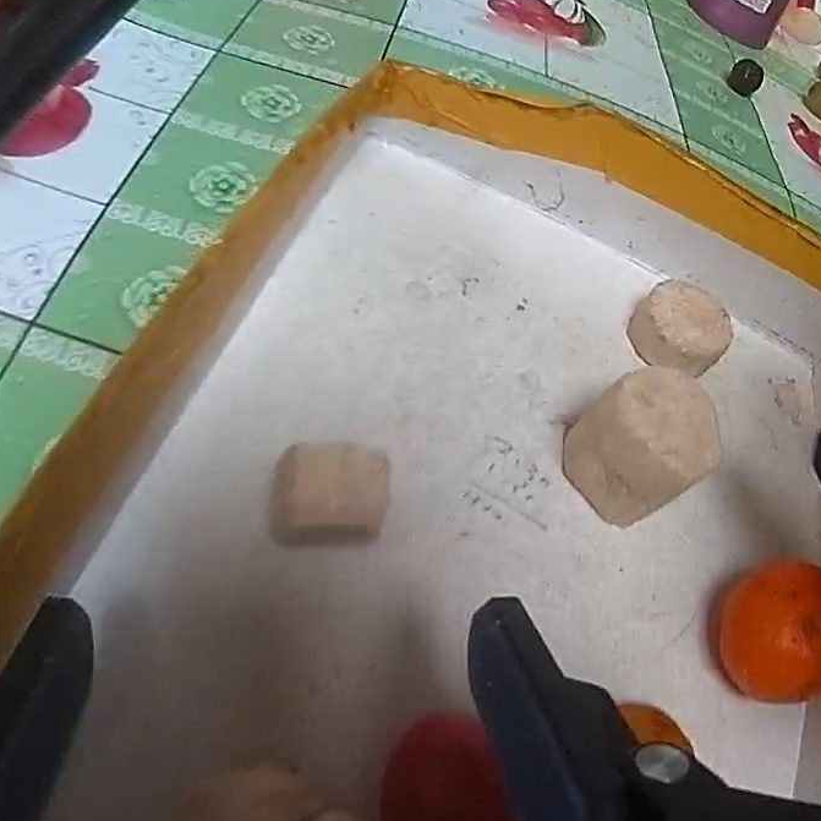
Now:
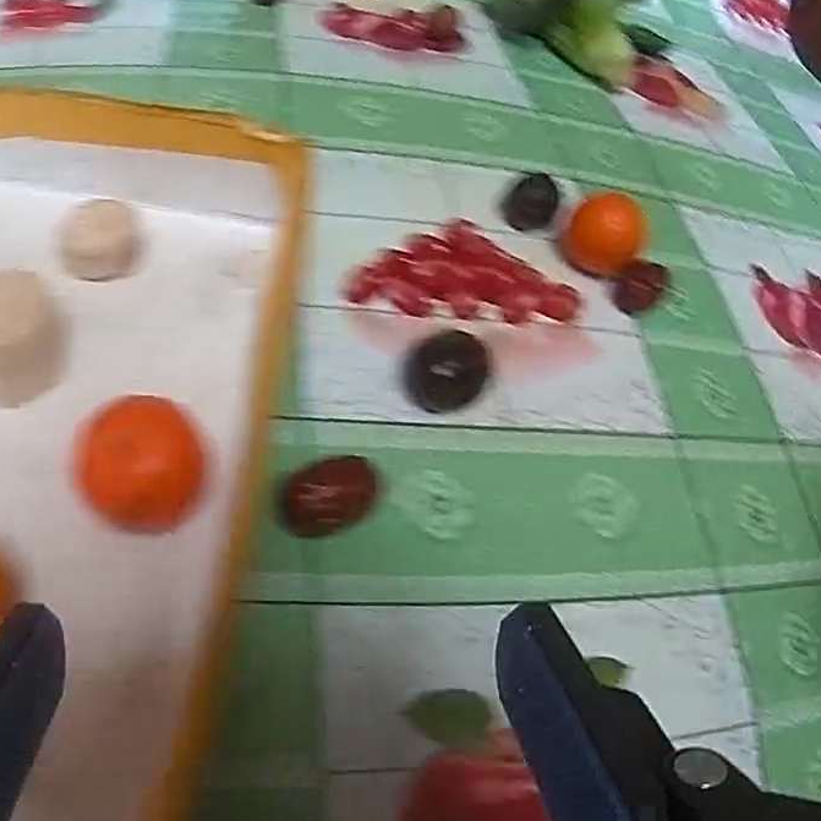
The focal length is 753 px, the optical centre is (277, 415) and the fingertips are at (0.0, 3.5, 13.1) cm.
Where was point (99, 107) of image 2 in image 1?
[705, 180]
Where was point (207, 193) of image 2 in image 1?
[765, 308]
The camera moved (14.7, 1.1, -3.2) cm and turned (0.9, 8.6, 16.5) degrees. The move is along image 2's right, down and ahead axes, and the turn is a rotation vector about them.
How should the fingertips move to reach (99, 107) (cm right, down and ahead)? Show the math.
Same point in image 1: (705, 180)
Lens distortion: too large to triangulate
Depth by eye ≈ 24.3 cm
Right of the camera ≈ -6.2 cm
Down from the camera ≈ -10.8 cm
From the fingertips = (right, down, depth) - fingertips = (-6.2, -10.8, 24.3) - (0.0, 3.5, 13.1) = (-6.2, -14.3, 11.2) cm
Between the fingers? no
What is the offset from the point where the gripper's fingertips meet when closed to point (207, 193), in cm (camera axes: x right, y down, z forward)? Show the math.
Same point in image 1: (765, 308)
Lens distortion: too large to triangulate
Depth by eye ≈ 26.8 cm
Right of the camera ≈ -2.6 cm
Down from the camera ≈ -8.2 cm
From the fingertips = (right, down, depth) - fingertips = (-2.6, -8.2, 26.8) - (0.0, 3.5, 13.1) = (-2.6, -11.7, 13.7) cm
Between the fingers? no
